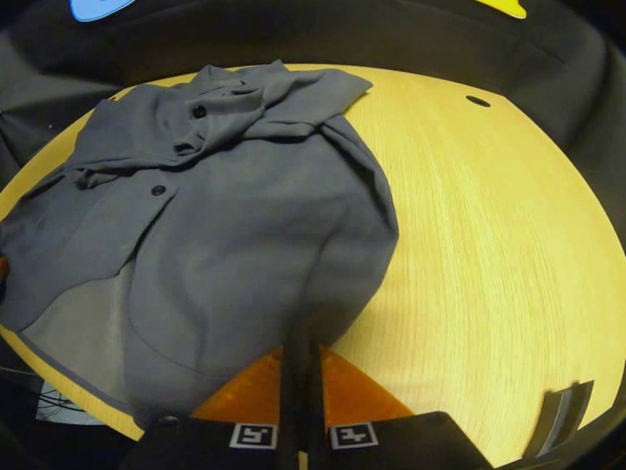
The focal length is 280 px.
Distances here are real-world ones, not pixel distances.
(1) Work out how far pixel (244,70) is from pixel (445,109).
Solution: About 16.1 in.
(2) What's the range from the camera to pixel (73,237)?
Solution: About 7.0 in.
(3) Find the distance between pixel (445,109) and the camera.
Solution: About 13.9 in.
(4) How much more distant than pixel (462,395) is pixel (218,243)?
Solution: About 2.7 in.
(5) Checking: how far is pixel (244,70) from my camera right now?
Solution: About 18.1 in.
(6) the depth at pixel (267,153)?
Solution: About 9.8 in.
